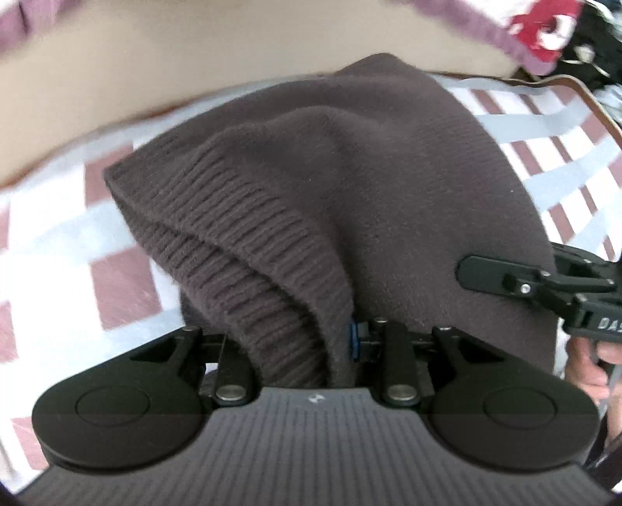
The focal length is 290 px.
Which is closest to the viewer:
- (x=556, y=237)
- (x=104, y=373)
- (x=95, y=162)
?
(x=104, y=373)

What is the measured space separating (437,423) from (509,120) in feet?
2.00

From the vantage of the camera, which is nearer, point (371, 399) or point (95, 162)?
point (371, 399)

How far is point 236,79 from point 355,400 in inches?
15.67

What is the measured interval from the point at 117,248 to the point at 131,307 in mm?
64

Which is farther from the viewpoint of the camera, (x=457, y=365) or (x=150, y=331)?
(x=150, y=331)

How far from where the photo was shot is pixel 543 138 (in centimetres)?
46.0

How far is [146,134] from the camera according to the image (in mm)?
294

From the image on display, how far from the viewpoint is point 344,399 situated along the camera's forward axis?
6.1 cm

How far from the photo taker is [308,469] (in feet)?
0.13

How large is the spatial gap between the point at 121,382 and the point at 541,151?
0.68 metres

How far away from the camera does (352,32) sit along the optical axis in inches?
12.37

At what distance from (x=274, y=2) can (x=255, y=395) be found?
0.37 metres

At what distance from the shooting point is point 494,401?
0.169ft

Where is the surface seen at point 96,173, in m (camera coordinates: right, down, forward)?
(-0.266, -0.092, 0.266)

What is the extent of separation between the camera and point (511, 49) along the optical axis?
14.50 inches

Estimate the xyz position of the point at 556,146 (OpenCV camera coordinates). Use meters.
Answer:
(0.556, -0.238, 0.467)

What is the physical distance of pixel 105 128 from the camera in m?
0.29

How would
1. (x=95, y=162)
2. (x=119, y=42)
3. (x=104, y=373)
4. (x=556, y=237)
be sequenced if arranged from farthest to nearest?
1. (x=556, y=237)
2. (x=95, y=162)
3. (x=119, y=42)
4. (x=104, y=373)

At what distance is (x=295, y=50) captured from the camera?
1.055ft

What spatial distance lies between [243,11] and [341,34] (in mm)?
141

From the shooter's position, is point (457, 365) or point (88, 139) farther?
point (88, 139)

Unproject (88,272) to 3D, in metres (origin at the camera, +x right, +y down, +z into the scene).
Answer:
(-0.238, 0.023, 0.232)
